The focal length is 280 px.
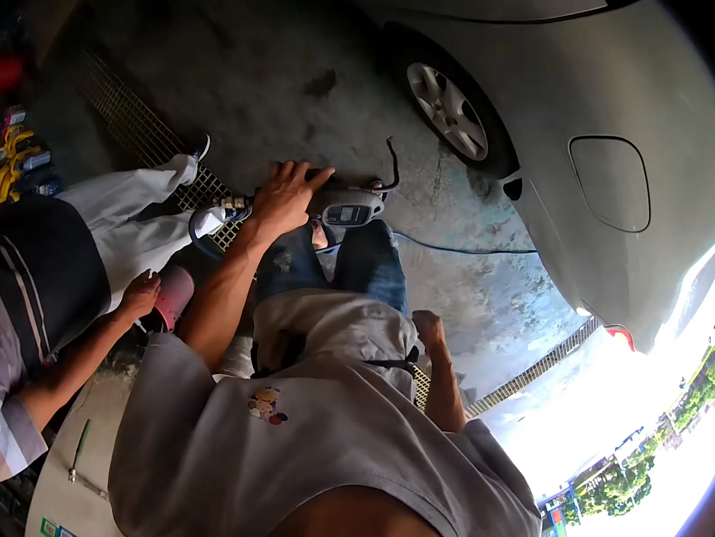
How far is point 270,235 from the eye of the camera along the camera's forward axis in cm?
39.4

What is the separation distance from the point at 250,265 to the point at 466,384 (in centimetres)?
219.8

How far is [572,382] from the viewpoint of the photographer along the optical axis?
2086 mm

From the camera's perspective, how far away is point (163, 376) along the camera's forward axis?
0.727 feet

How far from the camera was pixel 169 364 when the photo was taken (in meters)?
0.238

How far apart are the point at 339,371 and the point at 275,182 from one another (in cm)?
31.4

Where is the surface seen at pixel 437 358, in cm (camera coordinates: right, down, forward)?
(17.9, 19.7, 56.4)

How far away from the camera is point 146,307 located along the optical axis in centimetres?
47.7

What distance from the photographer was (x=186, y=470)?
0.471 feet

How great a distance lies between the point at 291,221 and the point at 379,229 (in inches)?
15.04

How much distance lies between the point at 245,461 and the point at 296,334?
0.284 metres

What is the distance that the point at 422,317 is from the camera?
0.655 m

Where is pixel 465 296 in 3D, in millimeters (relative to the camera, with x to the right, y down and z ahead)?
(631, 159, 1508)

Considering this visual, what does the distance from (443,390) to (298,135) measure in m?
1.099

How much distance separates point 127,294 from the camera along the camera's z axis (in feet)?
1.474

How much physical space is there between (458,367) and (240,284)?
194.0 centimetres

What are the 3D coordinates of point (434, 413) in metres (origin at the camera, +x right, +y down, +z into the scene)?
(0.148, 0.270, 0.450)

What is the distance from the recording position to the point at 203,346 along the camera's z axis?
1.024ft
